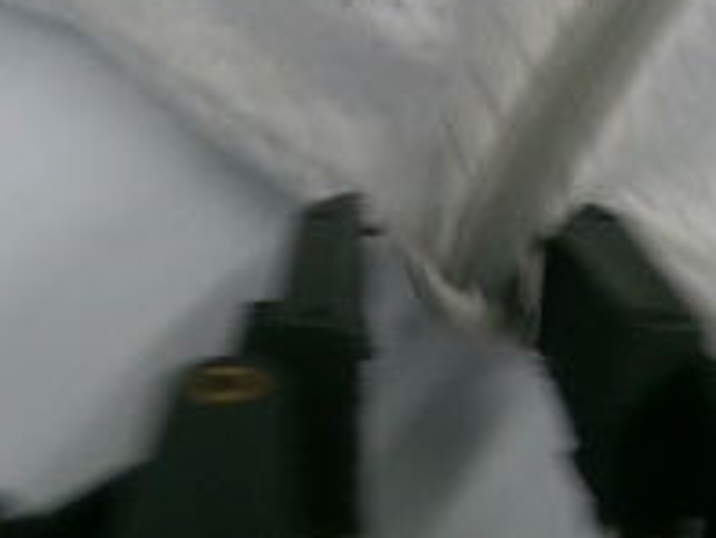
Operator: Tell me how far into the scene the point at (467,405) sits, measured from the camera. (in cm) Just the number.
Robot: 12.5
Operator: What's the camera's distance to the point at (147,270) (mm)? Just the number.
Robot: 132
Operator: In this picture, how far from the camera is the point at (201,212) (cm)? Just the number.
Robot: 13.5
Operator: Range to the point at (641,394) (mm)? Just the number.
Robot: 70
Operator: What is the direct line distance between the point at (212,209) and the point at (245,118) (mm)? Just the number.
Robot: 22
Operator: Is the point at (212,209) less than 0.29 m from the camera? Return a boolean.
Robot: true
